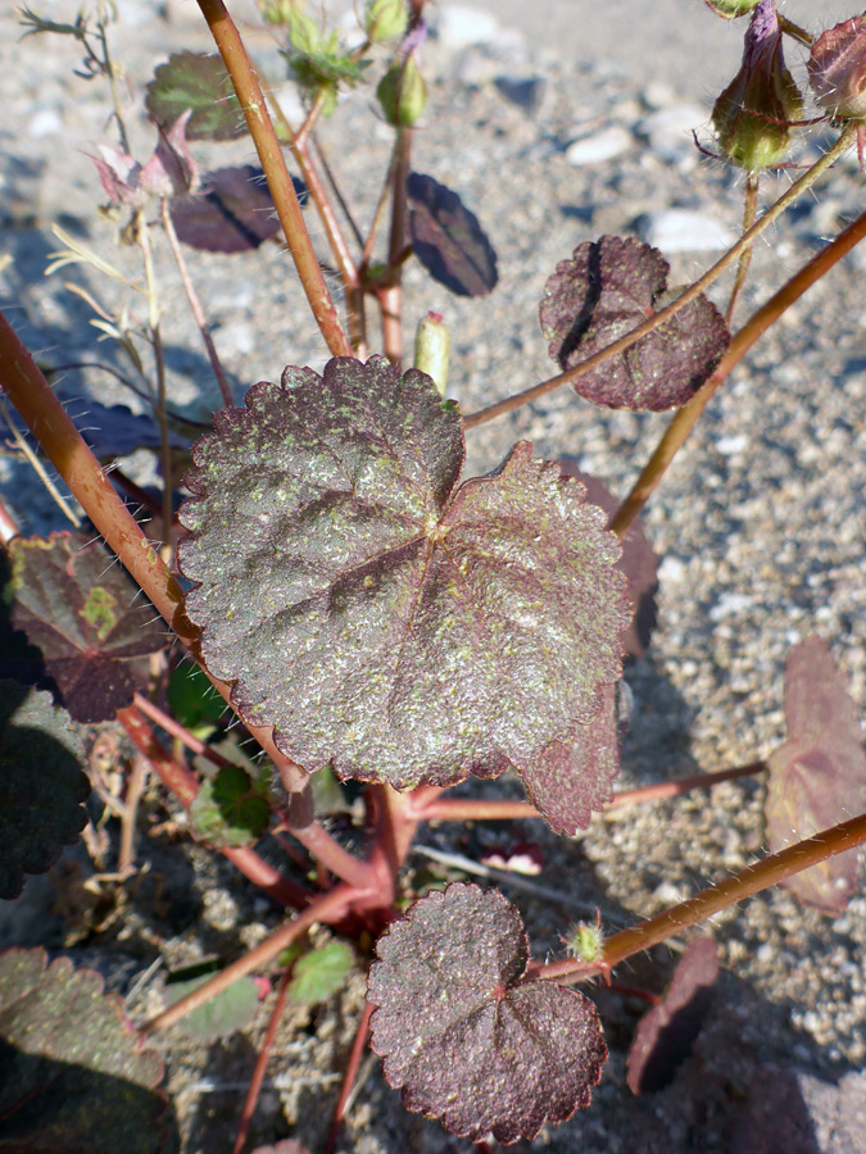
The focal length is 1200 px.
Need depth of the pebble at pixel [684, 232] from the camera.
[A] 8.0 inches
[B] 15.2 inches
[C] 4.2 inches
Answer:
[A] 8.0 inches
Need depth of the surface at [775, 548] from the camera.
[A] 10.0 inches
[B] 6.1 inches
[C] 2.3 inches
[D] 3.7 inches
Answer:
[B] 6.1 inches
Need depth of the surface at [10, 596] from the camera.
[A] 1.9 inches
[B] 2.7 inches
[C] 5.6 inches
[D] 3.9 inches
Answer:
[D] 3.9 inches
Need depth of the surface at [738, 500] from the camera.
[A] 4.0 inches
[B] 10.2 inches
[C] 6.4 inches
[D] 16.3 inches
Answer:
[C] 6.4 inches
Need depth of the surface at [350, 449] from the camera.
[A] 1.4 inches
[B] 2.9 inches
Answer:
[B] 2.9 inches
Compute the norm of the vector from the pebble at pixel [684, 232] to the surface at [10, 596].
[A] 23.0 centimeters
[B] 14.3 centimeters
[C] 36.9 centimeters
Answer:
[B] 14.3 centimeters
